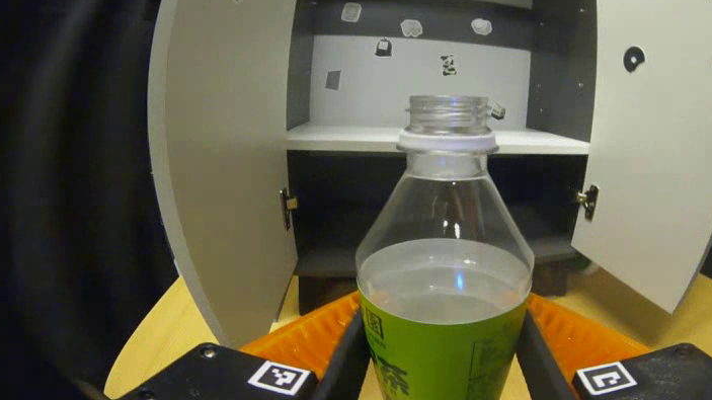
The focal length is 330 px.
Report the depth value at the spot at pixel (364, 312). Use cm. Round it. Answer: 11 centimeters
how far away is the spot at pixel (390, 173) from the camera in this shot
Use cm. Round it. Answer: 66 centimeters
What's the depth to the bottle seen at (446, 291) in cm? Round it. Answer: 9 centimeters
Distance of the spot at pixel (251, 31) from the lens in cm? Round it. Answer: 24 centimeters
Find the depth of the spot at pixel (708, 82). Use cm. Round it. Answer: 15 centimeters
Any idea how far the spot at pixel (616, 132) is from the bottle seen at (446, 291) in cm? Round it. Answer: 42 centimeters
